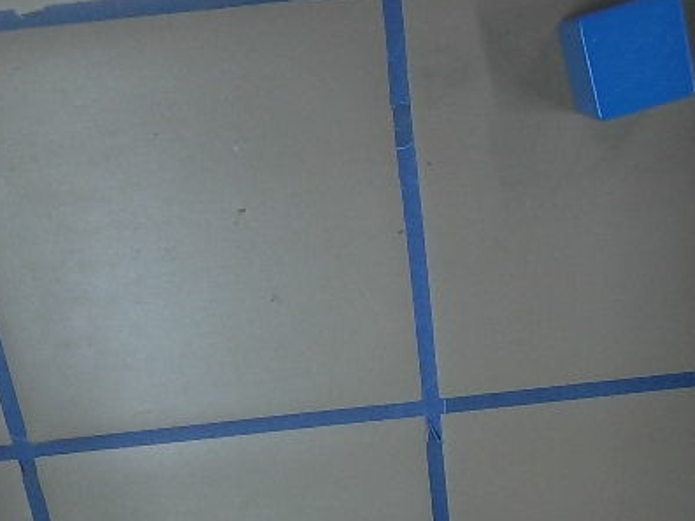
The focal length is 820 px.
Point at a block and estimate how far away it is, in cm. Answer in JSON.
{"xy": [629, 57], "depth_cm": 38.7}
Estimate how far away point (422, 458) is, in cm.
50.2
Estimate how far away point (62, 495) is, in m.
0.498
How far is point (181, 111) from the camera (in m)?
0.432
